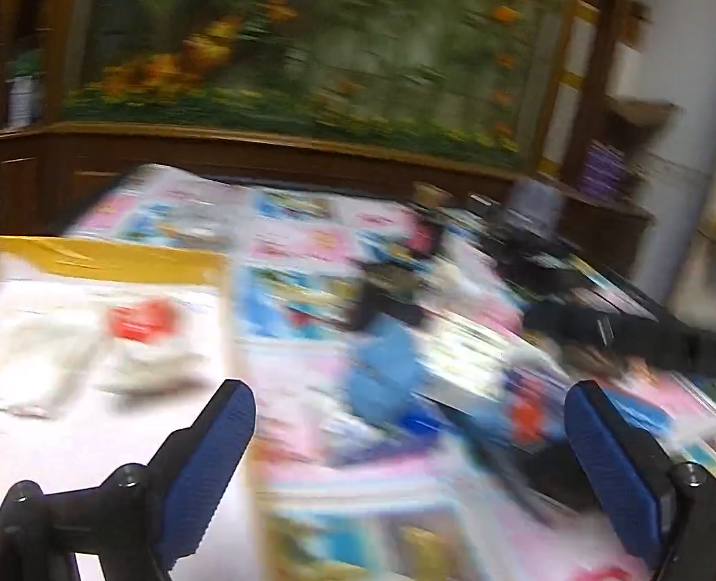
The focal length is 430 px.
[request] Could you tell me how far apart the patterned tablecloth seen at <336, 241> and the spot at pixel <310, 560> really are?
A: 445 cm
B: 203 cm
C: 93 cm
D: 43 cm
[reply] D
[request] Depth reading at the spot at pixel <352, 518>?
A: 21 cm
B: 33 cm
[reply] A
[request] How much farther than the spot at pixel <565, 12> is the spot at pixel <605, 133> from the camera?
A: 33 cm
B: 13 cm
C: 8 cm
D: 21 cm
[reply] D
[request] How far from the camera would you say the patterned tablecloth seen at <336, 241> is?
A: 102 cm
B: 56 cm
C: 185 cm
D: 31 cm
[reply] B
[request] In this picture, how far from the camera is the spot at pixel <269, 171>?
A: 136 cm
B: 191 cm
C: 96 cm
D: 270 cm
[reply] A
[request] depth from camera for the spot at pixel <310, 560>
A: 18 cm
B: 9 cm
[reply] A
